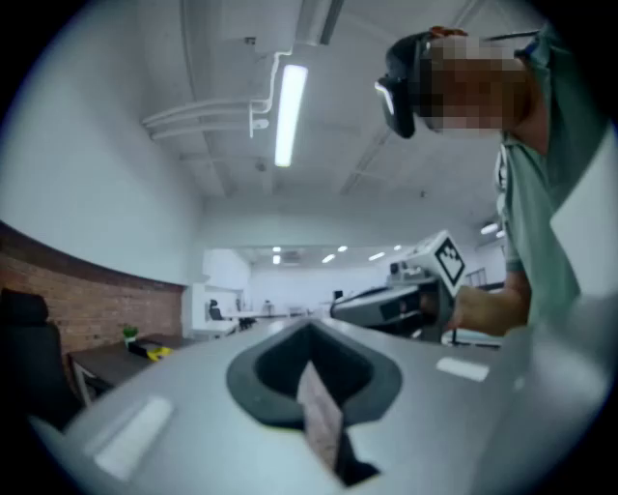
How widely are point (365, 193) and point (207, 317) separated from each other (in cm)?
458.0

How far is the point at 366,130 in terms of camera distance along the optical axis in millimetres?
1696

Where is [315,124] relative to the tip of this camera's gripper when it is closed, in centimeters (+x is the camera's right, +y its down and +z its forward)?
(4.8, -178.2, 156.3)

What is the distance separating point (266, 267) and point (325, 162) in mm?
4259

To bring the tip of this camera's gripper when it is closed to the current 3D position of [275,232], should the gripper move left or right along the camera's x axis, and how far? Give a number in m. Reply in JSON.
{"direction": "left", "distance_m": 0.667}

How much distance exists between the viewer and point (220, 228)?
238.0cm

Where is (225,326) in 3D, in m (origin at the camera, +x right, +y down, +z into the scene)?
(-1.384, 1.264, 1.990)

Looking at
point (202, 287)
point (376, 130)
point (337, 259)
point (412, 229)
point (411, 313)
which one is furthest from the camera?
point (337, 259)

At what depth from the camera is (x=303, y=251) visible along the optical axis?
5376 mm

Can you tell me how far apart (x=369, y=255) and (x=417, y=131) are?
4043mm

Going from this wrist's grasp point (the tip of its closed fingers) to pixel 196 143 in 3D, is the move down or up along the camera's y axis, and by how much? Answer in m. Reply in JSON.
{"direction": "up", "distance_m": 1.420}

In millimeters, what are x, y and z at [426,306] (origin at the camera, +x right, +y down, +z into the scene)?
(134, 69, 138)

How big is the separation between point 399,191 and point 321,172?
8.187 feet

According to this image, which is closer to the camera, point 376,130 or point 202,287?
point 376,130

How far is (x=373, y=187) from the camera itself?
323.9 cm

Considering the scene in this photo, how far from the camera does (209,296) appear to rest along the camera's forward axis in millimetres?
2730

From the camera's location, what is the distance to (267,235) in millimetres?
2589

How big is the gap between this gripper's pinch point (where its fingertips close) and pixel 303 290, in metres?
5.62

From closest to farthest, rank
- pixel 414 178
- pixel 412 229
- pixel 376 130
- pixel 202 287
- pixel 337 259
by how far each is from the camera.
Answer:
pixel 376 130, pixel 202 287, pixel 414 178, pixel 412 229, pixel 337 259

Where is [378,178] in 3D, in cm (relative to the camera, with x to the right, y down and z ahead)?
(149.9, -156.8, 292.6)

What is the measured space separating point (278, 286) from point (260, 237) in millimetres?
3282

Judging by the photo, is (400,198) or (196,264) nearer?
(196,264)

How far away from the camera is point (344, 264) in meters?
5.33

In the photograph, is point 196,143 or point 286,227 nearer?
point 196,143

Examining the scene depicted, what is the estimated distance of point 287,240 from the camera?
2.66m

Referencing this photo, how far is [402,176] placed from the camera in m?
2.77

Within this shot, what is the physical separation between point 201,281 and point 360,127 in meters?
3.57
